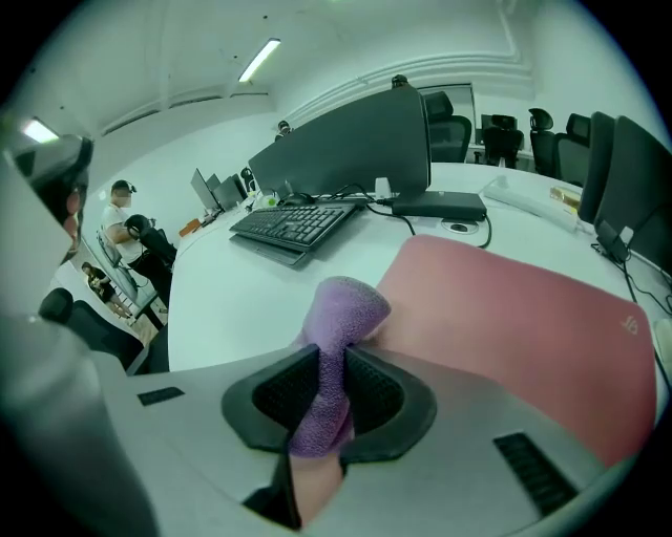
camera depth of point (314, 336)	10 centimeters
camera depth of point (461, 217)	24 centimeters
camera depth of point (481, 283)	14 centimeters
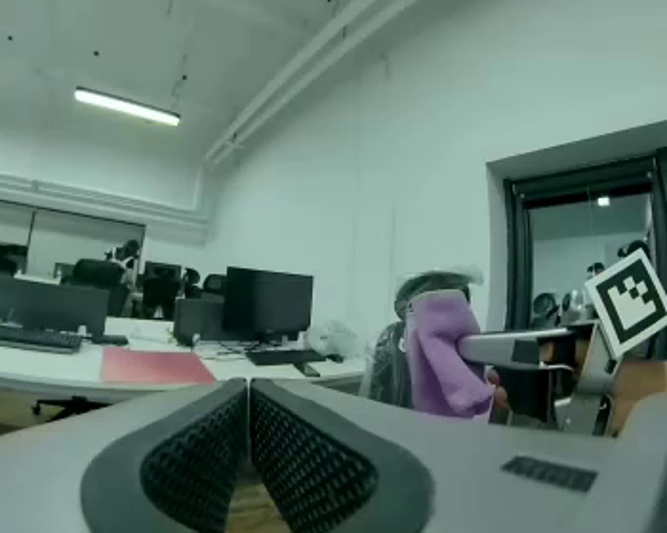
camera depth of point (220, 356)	133 centimeters
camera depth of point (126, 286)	177 centimeters
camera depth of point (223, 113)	329 centimeters
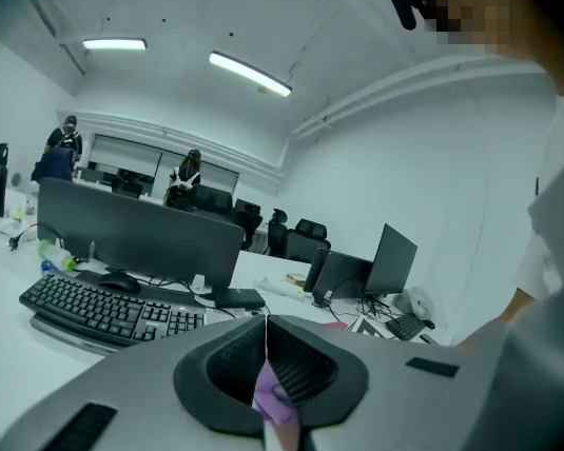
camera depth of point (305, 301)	69 centimeters
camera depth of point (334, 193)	229 centimeters
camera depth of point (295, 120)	313 centimeters
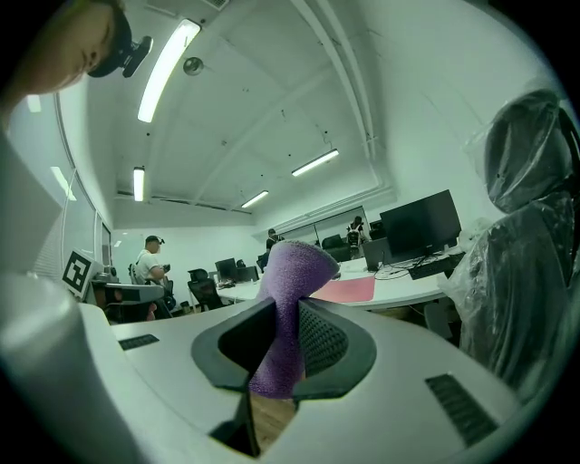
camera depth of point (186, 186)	339 centimeters
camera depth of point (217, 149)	256 centimeters
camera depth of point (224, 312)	7 centimeters
